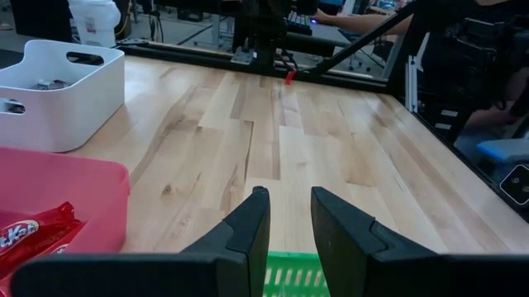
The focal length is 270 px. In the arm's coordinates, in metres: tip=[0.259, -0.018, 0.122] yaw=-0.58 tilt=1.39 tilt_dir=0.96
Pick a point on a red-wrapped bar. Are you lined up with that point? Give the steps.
Red-wrapped bar: at (30, 236)
Going straight down, the gripper lands: below the image
Error right in the image ≈ -0.178 m
Error up in the image ≈ 0.059 m
Image right, in the arm's axes = (cos(yaw), sin(yaw)) = (cos(-0.58), sin(-0.58)) = (0.836, -0.548)
Image up, in the arm's axes = (-sin(yaw), cos(yaw)) = (0.548, 0.836)
Move = error right × image right + error up × image up = -0.178 × (0.836, -0.548) + 0.059 × (0.548, 0.836) = (-0.116, 0.147) m
New position = tip + move = (0.259, -0.018) + (-0.116, 0.147) = (0.143, 0.129) m
Distance to move = √((-0.116)² + 0.147²) = 0.187 m
Lined up (within 0.02 m)? 0.187 ≥ 0.02, so no
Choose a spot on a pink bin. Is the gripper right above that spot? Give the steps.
Pink bin: at (83, 178)
Going straight down, the gripper lands: below the image
Error right in the image ≈ -0.153 m
Error up in the image ≈ 0.092 m
Image right, in the arm's axes = (cos(yaw), sin(yaw)) = (cos(-0.58), sin(-0.58)) = (0.836, -0.548)
Image up, in the arm's axes = (-sin(yaw), cos(yaw)) = (0.548, 0.836)
Move = error right × image right + error up × image up = -0.153 × (0.836, -0.548) + 0.092 × (0.548, 0.836) = (-0.077, 0.161) m
New position = tip + move = (0.259, -0.018) + (-0.077, 0.161) = (0.182, 0.143) m
Distance to move = √((-0.077)² + 0.161²) = 0.178 m
Lined up (within 0.02 m)? 0.178 ≥ 0.02, so no
